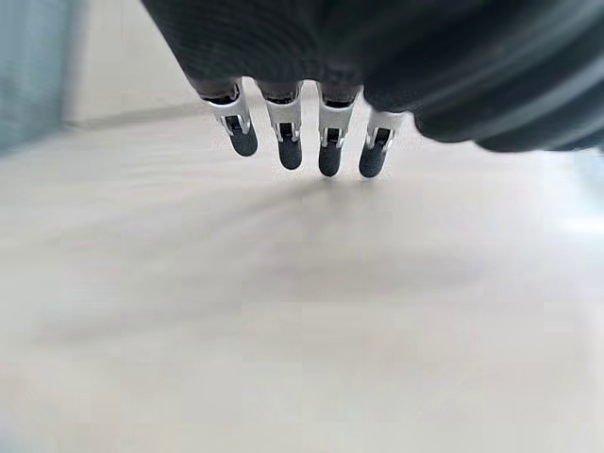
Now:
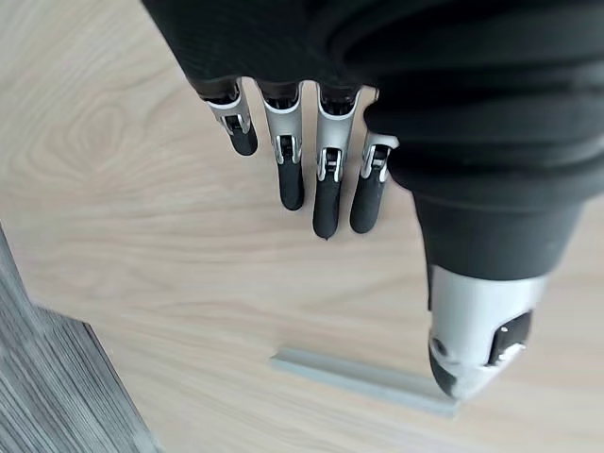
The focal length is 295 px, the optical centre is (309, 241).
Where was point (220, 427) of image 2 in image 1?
out of view
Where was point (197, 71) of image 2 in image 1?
on the gripper
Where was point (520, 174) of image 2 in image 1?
on the gripper
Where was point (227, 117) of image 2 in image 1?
on the gripper
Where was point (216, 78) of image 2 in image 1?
on the gripper
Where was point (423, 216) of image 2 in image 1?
on the gripper
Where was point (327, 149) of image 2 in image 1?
on the gripper
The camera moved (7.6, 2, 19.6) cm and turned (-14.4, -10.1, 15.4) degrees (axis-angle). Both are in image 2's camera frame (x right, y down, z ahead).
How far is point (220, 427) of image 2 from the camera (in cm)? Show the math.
Same point in image 1: out of view, so can't triangulate
Estimated depth ≈ 44.2 cm
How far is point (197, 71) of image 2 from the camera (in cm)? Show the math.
Same point in image 1: it moves with the camera, so can't triangulate
Estimated depth ≈ 8.1 cm
